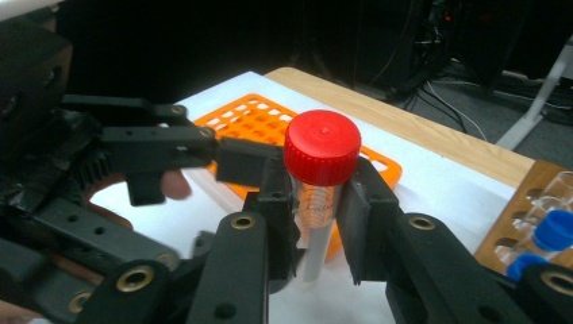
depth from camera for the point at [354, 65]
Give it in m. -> The point at [354, 65] sits about 1.523 m away.
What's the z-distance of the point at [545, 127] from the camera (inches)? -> It's roughly 54.8 in from the lens.
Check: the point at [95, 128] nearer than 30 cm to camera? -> yes
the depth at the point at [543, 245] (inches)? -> Looks like 5.9 in.
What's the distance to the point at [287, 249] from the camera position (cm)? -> Approximately 7.7 cm.
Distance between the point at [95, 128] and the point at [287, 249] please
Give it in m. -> That's roughly 0.106 m.
